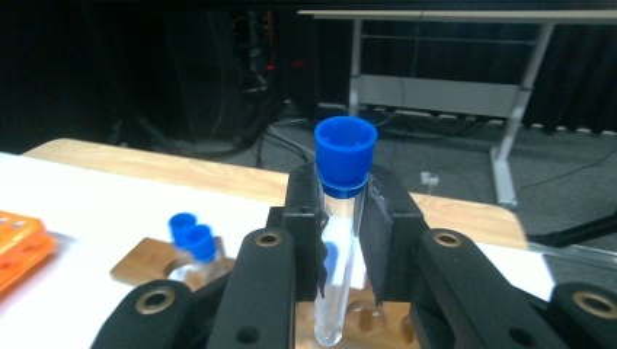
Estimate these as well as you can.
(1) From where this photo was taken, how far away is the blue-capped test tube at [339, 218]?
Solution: Approximately 8.3 cm.
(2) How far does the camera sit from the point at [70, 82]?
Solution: Around 130.0 cm.
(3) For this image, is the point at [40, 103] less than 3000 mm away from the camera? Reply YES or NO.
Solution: YES.
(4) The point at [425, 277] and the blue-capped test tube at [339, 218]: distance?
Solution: Approximately 2.5 cm.
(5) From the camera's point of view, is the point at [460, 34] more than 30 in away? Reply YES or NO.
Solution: YES.
